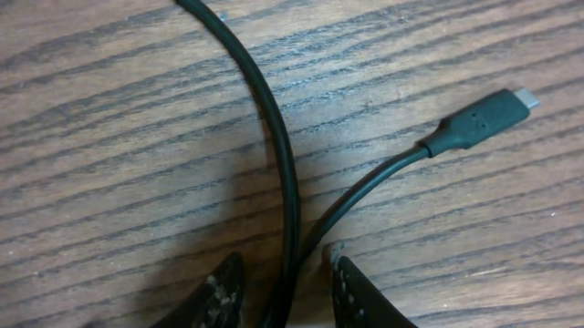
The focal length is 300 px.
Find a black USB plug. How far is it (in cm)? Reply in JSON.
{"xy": [499, 110], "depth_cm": 9.9}
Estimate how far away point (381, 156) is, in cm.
10.0
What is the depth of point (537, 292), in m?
0.103
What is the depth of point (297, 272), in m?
0.098
